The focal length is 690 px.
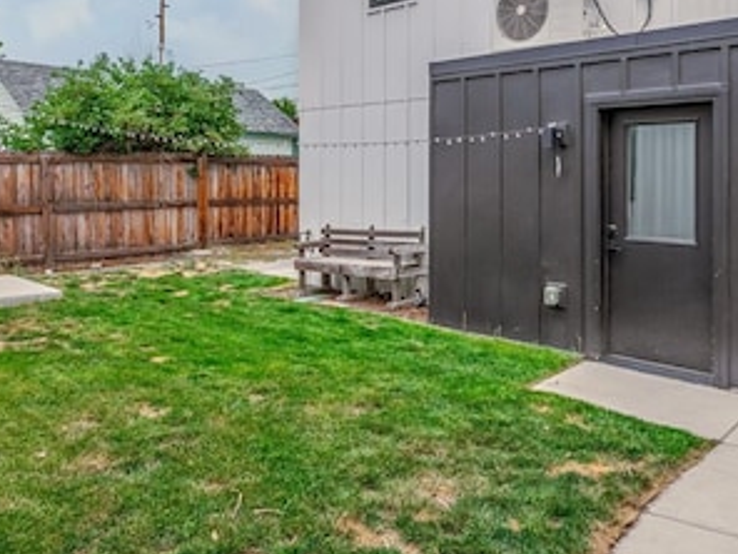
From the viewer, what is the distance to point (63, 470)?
134 inches

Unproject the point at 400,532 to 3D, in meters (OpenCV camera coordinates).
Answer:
(0.13, 0.93, 2.70)

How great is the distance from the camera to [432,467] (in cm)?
326

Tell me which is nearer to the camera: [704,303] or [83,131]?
[704,303]

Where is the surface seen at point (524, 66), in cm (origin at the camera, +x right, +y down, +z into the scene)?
(126, -171, 529)

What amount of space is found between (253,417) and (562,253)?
2.63 metres

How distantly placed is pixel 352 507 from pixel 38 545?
111 cm

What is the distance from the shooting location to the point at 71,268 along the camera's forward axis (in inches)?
425

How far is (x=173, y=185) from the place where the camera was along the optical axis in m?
12.1

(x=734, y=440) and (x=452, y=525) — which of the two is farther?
(x=734, y=440)

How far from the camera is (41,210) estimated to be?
419 inches

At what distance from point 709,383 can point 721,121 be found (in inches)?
67.9

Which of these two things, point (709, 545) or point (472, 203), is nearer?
point (709, 545)

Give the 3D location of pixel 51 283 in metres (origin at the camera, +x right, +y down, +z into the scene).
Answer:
(-3.98, 0.01, 9.31)

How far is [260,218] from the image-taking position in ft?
44.1

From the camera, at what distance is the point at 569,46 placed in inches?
196

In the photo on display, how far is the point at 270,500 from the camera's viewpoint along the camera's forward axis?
3.00m

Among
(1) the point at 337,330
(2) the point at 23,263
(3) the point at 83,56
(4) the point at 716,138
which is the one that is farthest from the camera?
(3) the point at 83,56

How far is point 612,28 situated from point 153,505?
5.15 m

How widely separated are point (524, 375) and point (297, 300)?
358 cm

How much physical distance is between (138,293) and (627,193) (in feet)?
19.1

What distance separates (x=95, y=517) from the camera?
2905 millimetres

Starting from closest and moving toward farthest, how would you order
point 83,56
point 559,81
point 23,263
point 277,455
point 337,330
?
point 277,455 < point 559,81 < point 337,330 < point 23,263 < point 83,56
